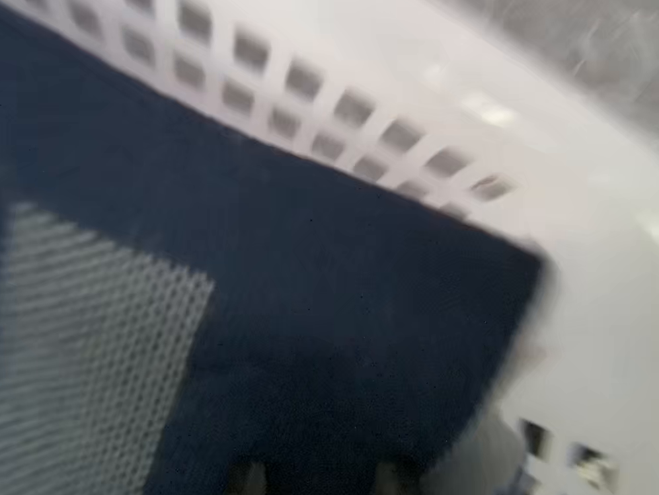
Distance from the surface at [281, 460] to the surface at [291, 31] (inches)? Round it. 3 in
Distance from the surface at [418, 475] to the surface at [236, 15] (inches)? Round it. 4 in
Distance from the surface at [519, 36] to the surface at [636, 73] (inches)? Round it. 3 in
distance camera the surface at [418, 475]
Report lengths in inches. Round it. 4 in
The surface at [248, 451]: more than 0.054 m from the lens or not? yes
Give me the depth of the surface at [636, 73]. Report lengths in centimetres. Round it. 22 cm
